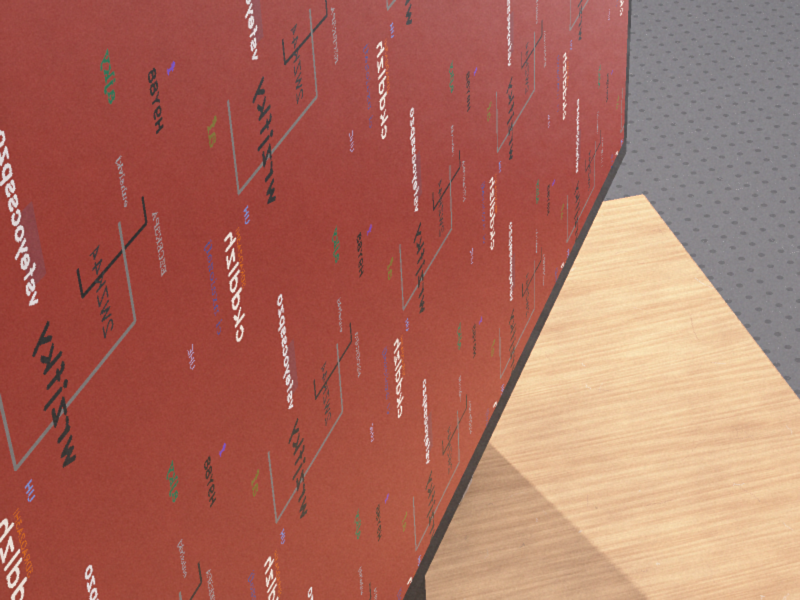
Report the depth value at the surface at (125,137). Use centimetres. 32.0
Okay, the surface at (19,411) versus the surface at (545,319): which one's closer to the camera? surface at (19,411)
Is the surface at (102,488) nearer the camera than the surface at (418,586), or is it the reverse? surface at (102,488)
Give the depth of the surface at (112,383) relative to the camera. Use centimetres. 33.1
